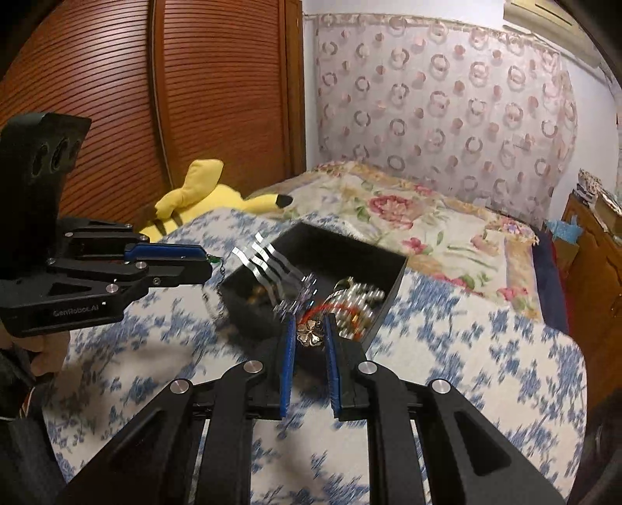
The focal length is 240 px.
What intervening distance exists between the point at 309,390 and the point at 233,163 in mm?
1062

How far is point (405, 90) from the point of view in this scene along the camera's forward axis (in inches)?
56.68

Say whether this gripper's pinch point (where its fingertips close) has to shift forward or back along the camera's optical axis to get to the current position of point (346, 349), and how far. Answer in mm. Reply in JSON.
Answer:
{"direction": "back", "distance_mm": 37}

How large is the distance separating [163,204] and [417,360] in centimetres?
65.8

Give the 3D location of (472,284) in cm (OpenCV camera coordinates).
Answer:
(51.6, 6.9, 63.1)

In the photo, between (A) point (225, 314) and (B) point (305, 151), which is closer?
(A) point (225, 314)

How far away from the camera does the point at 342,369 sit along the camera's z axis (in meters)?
0.08

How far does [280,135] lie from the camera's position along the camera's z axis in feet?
3.89

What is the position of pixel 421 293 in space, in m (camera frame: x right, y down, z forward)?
(0.129, 0.036, 0.255)

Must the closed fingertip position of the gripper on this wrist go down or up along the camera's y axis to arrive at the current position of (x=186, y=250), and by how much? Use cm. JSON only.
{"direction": "up", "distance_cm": 4.5}

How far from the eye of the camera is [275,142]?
1.18 meters

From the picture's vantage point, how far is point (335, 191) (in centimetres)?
112.8

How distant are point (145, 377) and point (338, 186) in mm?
1151

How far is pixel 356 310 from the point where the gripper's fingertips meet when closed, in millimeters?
89

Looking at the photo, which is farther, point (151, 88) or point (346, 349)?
point (151, 88)

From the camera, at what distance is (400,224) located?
92.1 centimetres

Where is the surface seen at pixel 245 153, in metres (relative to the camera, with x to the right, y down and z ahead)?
(-0.312, -0.524, 1.043)

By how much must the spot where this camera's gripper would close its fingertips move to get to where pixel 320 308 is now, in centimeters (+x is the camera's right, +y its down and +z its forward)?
(0.9, 0.4, 8.2)

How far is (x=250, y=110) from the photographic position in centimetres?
95.5

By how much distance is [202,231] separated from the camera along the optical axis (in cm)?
38.2

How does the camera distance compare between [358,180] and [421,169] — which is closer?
[358,180]

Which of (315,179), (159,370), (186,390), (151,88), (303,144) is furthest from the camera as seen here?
(303,144)

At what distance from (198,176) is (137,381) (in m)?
0.58

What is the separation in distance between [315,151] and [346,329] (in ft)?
7.62

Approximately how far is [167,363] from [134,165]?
0.81m

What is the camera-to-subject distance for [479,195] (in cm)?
155.2

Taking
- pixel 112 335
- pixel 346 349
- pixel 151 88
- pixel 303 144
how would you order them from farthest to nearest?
pixel 303 144 > pixel 151 88 > pixel 112 335 > pixel 346 349
